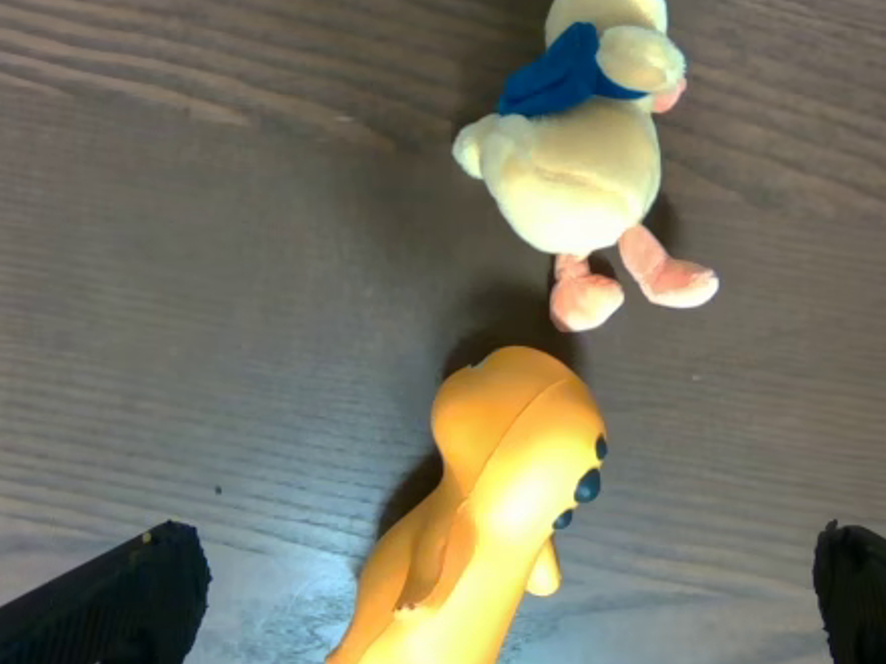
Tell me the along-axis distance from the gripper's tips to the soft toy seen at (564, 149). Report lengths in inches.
Only counting the approach direction, the soft toy seen at (564, 149) is forward of the fingertip plane by 6.5 inches.
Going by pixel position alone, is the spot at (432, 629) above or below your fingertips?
The spot at (432, 629) appears below the fingertips in the photo.
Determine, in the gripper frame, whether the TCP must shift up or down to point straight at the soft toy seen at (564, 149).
In the tool frame, the vertical direction toward the soft toy seen at (564, 149) is up.
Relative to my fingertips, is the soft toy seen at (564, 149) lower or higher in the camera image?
The soft toy seen at (564, 149) is higher in the camera image.
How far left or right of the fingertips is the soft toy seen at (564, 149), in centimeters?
Compared with the fingertips, the soft toy seen at (564, 149) sits off to the side by 2.2 centimeters right.
